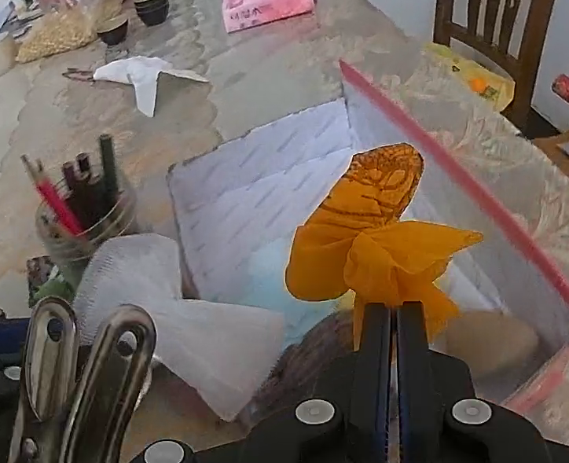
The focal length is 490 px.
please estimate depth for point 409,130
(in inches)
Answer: Its depth is about 11.9 inches.
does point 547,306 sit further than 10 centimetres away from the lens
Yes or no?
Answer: Yes
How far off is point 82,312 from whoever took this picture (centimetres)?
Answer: It's about 16.4 centimetres away.
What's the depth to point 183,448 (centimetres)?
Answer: Point 183,448 sits about 7.7 centimetres away.
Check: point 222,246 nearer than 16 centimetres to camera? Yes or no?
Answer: No
